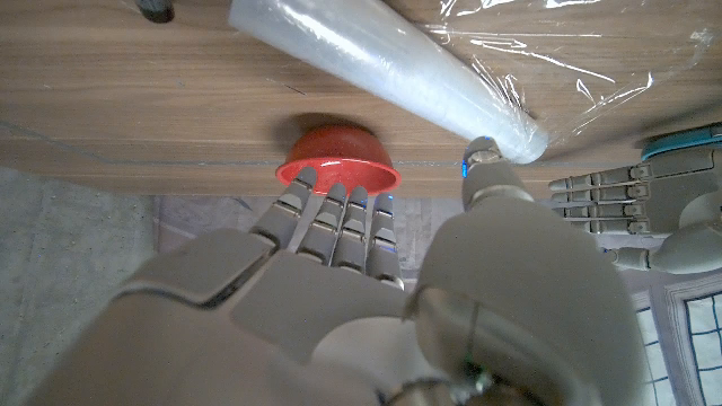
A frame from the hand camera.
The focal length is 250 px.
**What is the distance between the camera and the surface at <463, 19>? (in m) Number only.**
0.170

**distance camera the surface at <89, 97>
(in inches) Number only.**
10.0

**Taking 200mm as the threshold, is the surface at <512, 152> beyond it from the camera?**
Yes

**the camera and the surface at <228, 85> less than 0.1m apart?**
No

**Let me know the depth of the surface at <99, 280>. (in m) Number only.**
0.640

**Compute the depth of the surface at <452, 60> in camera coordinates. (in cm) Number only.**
18.5

